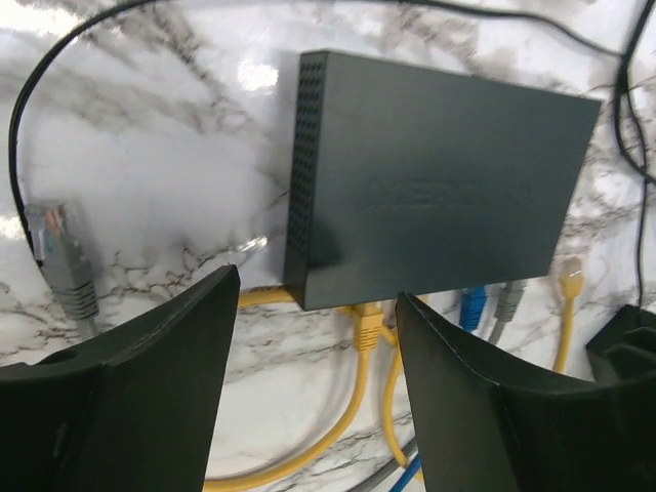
> What's the difference between how far the spot at pixel (296, 332) is and how far the spot at pixel (85, 308) is from the camera, in cm? A rough figure will do. Answer in JSON.
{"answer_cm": 6}
> Distance of the spot at pixel (496, 294) from the lens, in cm? A rough figure will do. Answer in JSON.
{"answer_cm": 26}
> Which is closer to the camera if you compare the spot at pixel (182, 351) and the spot at pixel (357, 330)? Answer in JSON.
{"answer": "spot at pixel (182, 351)"}
